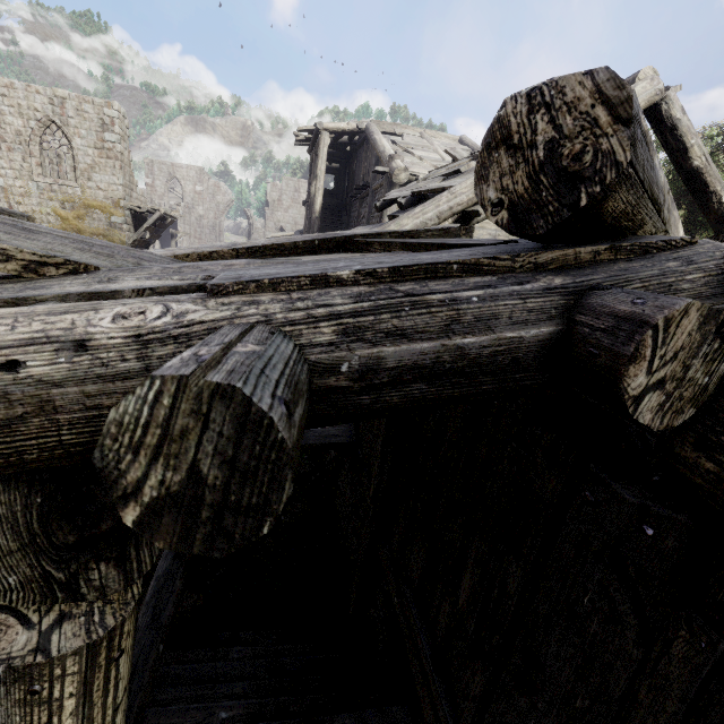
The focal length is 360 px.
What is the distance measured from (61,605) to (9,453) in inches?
27.8

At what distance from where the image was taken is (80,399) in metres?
0.85

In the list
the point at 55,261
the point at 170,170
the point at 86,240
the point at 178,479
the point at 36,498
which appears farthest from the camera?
the point at 170,170

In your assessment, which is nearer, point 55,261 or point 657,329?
point 657,329

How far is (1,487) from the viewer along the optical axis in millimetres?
1048

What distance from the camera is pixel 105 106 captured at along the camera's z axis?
63.3 ft

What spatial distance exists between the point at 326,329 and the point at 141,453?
0.52 m

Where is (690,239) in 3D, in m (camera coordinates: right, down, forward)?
(1.14, -0.43, 1.26)

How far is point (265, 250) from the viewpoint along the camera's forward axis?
244 cm

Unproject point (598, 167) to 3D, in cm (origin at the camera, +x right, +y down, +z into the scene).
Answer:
(65, -53, 99)

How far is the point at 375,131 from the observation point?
15703 millimetres

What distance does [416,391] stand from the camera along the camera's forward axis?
1.02 m

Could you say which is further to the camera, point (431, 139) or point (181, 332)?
point (431, 139)

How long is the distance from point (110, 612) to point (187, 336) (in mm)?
1018

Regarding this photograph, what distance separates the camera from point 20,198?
63.5 feet

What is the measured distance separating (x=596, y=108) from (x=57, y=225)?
88.2 feet

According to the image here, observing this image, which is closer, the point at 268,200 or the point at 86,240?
the point at 86,240

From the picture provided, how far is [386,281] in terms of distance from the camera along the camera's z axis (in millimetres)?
1099

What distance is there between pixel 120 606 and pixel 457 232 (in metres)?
2.73

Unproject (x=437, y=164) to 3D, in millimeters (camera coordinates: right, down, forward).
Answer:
(2861, -7507, 13766)

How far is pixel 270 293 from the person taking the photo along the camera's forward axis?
103 centimetres

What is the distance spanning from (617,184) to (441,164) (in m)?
14.8

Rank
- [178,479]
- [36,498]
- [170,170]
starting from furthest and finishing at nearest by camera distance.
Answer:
[170,170], [36,498], [178,479]
